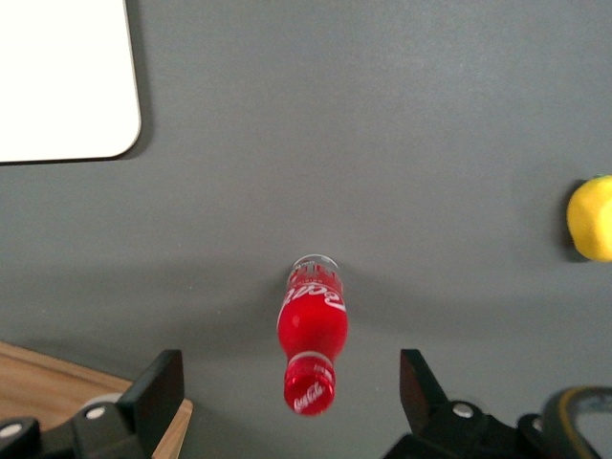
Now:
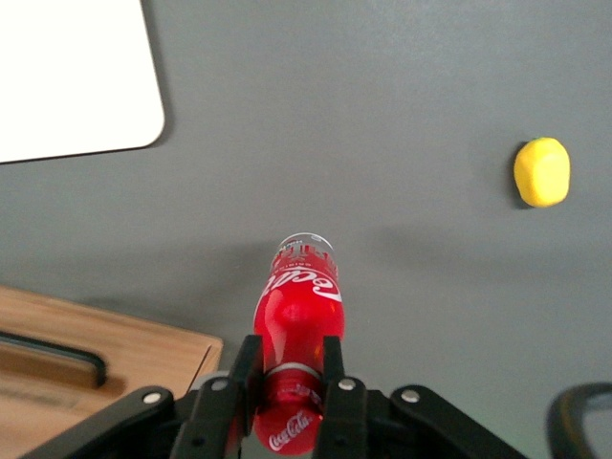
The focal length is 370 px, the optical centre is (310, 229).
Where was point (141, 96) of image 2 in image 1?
[114, 95]
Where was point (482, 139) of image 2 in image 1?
[529, 173]
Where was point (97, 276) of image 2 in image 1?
[43, 313]
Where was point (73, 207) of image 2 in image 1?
[20, 226]
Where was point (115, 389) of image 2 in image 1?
out of view
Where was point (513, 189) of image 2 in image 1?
[565, 237]
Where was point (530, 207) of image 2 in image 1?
[586, 260]
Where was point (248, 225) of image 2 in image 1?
[235, 261]
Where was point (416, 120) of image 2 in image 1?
[450, 146]
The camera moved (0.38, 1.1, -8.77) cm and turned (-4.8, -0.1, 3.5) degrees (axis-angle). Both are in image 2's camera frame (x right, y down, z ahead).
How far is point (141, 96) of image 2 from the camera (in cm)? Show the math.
Match in image 1: (114, 95)
Lens distortion: small
Without the rotation = (114, 95) rotated by (4.8, 0.1, -3.5) degrees = (99, 72)
Parallax in x = 99 − 141 = -42 px
Pixels from centre = 99 − 310 = -211 px
Depth = (focal length × move right − pixels from centre × move ahead) ÷ parallax = (370 × 0.38 − (-211) × (-8.77)) ÷ (-42) = (140.6 − 1850.47) ÷ (-42) = -1709.87 ÷ (-42) = 40.7 cm
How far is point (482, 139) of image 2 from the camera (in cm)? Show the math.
Match in image 1: (529, 173)
Lens distortion: small
Without the rotation = (529, 173) rotated by (4.8, 0.1, -3.5) degrees = (529, 127)
Parallax in x = 529 − 482 = 47 px
Pixels from centre = 529 − 310 = 219 px
Depth = (focal length × move right − pixels from centre × move ahead) ÷ parallax = (370 × 0.38 − 219 × (-8.77)) ÷ 47 = (140.6 − (-1920.63)) ÷ 47 = 2061.23 ÷ 47 = 43.9 cm
